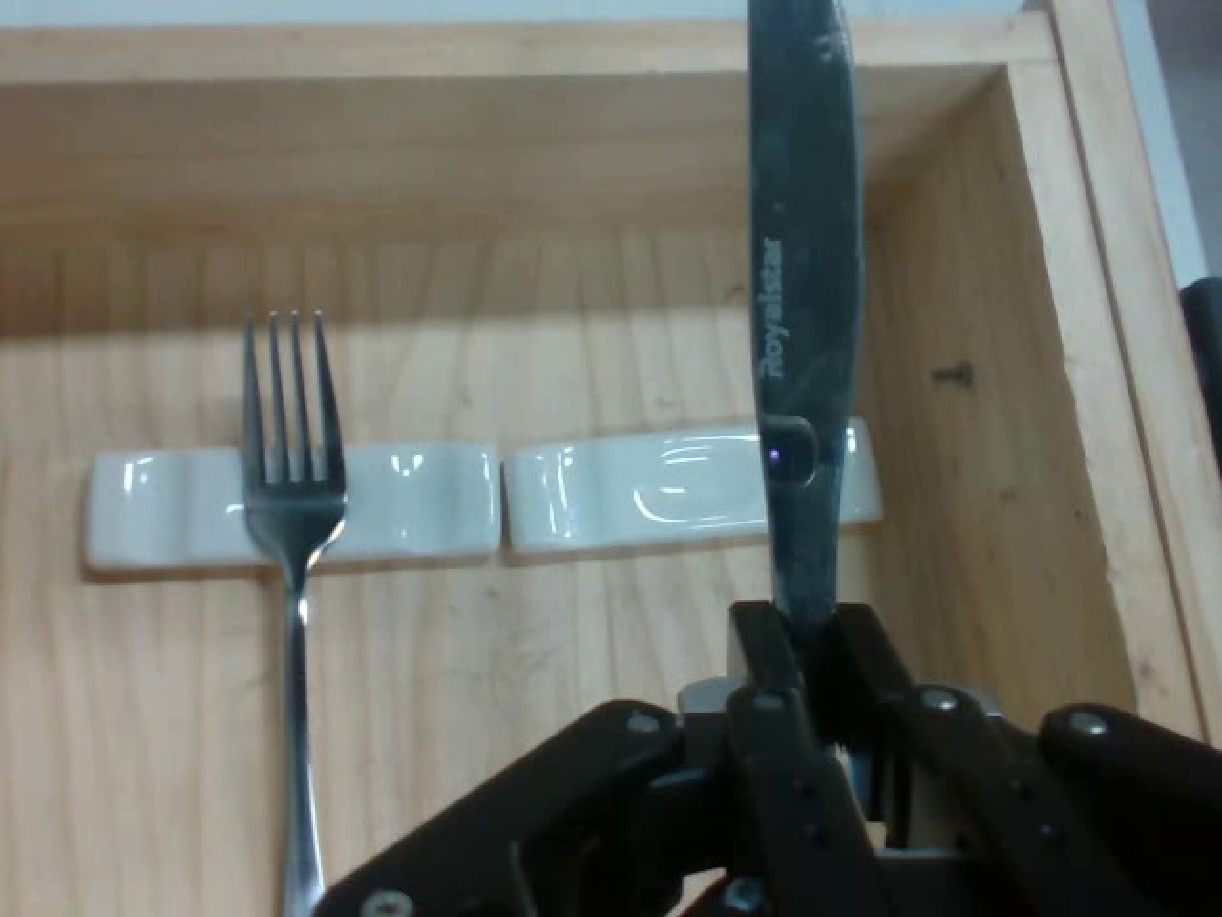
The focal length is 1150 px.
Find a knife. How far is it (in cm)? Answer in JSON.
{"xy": [802, 287], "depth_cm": 16.5}
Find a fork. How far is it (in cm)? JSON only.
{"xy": [293, 497], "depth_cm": 33.1}
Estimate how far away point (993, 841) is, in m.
0.103
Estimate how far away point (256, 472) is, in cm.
33.3
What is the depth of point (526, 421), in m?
0.361
